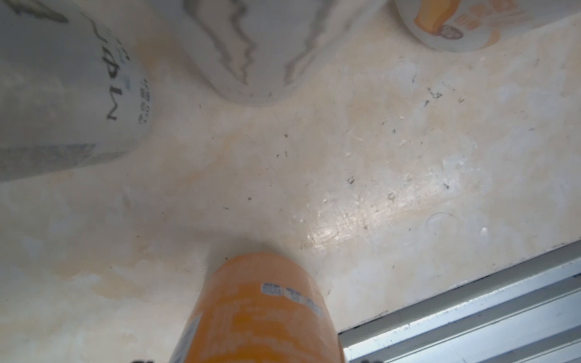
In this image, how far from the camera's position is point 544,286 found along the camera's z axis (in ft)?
0.60

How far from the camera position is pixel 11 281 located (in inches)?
5.44

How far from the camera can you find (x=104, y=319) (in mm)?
148

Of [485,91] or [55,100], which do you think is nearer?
[55,100]

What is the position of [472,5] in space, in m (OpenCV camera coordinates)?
(0.059, -0.054, 0.112)

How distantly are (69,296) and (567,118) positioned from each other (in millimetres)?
267

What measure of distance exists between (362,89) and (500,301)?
0.13 metres

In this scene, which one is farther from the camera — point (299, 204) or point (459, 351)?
point (459, 351)

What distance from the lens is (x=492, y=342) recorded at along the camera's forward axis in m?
0.18

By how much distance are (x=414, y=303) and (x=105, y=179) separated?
0.18 meters

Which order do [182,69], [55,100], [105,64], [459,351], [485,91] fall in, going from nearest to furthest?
[55,100] < [105,64] < [182,69] < [485,91] < [459,351]

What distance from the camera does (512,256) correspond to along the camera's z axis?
176 millimetres

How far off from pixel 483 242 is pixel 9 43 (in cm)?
20.2

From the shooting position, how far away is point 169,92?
13.6 centimetres

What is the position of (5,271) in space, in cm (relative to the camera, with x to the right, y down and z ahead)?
(-15.4, 4.5, 13.7)

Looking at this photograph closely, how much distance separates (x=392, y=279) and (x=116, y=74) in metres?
0.16

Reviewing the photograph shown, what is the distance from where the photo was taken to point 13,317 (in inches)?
5.55

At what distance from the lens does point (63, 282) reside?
14.2 centimetres

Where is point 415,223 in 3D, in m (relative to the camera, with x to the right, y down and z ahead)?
(0.063, 0.021, 0.165)

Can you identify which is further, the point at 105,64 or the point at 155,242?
the point at 155,242

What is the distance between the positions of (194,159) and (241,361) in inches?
3.81

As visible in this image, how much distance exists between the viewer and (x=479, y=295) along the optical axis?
0.18m

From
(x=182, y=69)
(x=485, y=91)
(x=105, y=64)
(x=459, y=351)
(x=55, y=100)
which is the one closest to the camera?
(x=55, y=100)
